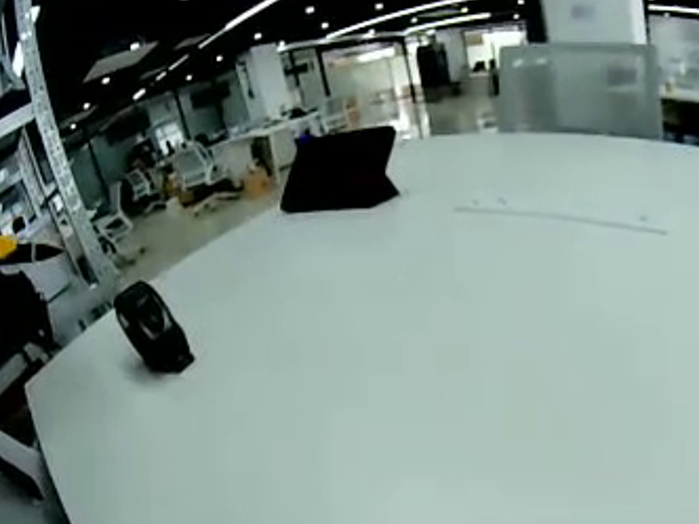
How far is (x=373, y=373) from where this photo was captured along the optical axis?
1.042 ft

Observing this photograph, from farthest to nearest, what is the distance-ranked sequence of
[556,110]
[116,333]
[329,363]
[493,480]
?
[556,110]
[116,333]
[329,363]
[493,480]

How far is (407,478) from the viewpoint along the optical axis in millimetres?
223

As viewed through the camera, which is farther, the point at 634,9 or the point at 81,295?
the point at 634,9

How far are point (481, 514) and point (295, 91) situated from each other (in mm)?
6036

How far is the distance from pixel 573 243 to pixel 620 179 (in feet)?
0.828

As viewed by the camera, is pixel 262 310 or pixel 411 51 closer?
pixel 262 310

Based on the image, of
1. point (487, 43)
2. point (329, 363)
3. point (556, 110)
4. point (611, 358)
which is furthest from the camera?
point (487, 43)

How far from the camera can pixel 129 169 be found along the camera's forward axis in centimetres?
542.0

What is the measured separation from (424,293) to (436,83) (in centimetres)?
553.6

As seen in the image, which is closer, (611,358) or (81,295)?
(611,358)

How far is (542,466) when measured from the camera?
0.660ft

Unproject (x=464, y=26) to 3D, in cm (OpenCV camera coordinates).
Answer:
(132.3, -327.6, 534.5)

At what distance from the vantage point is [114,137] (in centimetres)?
532.3

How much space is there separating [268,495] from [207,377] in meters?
0.167

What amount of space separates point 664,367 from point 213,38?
6.265 m

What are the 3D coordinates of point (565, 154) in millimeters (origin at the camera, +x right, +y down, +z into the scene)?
(382, -217, 748)

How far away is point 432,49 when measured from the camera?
5.334 metres

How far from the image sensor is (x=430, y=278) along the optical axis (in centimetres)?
42.2

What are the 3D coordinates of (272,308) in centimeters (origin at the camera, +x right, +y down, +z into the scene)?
(-8.1, 4.6, 46.3)

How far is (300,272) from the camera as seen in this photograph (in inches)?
20.76

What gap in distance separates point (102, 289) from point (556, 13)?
481.5 cm

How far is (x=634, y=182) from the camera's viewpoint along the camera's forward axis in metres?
0.556
